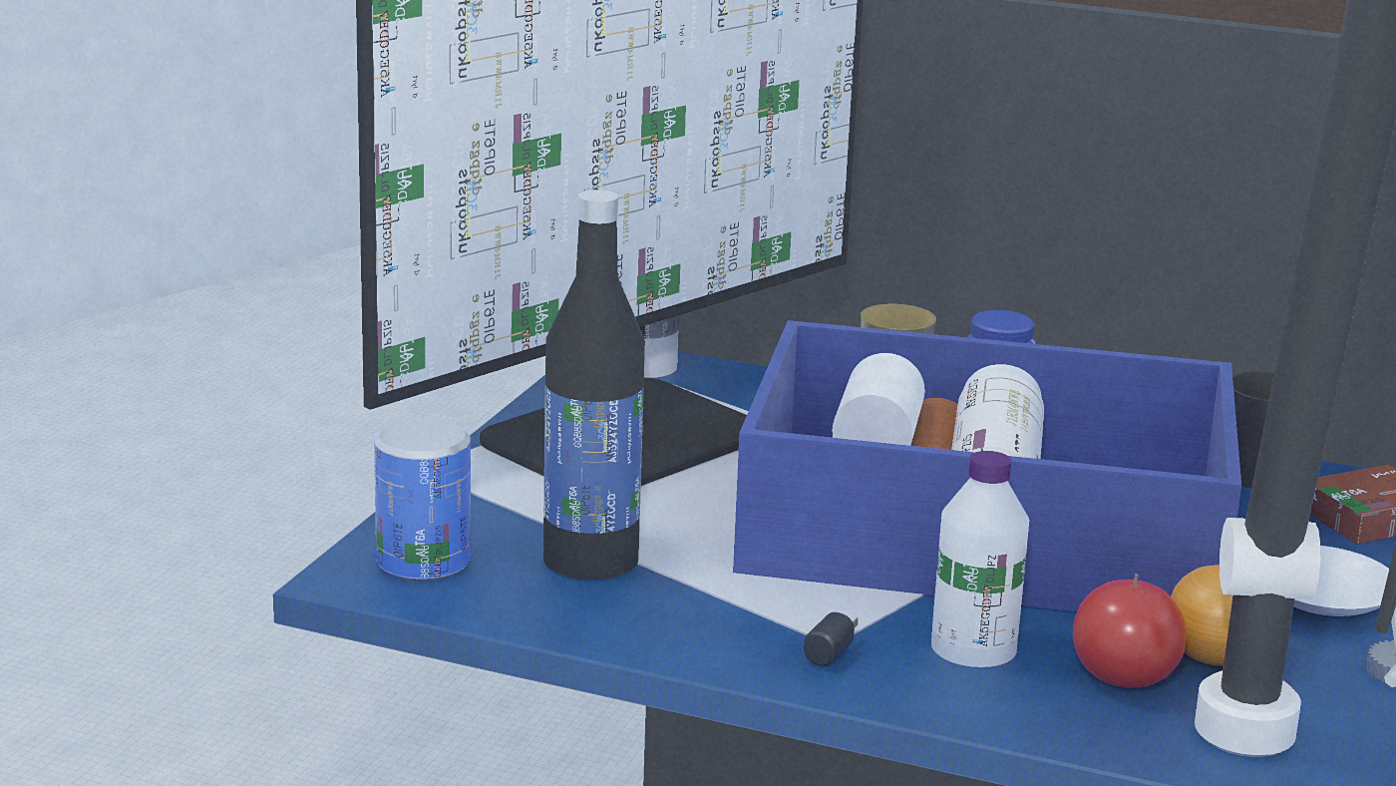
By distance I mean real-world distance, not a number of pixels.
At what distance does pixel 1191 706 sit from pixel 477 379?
8.898ft

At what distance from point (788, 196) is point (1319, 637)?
0.65 m

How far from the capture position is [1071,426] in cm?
202.2

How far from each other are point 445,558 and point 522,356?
0.22m

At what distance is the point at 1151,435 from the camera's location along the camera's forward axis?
2.01 metres

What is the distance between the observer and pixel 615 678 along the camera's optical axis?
171.0 cm

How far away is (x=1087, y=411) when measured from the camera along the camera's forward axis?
2015 mm

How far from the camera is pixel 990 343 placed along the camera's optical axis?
2.01 metres

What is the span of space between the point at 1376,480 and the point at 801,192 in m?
0.57

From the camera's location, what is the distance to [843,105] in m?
2.17

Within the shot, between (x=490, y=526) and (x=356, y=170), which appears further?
(x=356, y=170)

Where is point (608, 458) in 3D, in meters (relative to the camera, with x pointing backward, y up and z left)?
(-1.795, -0.050, 0.068)

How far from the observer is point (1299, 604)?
1.80 m

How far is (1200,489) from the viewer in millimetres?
1756

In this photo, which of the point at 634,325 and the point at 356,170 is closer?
the point at 634,325

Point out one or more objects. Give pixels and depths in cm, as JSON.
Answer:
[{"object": "box", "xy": [1358, 503], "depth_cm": 195.6}, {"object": "bottle", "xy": [593, 410], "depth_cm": 177.8}]

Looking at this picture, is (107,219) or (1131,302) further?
(107,219)

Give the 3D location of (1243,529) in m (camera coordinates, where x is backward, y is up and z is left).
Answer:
(-1.580, -0.092, -0.368)
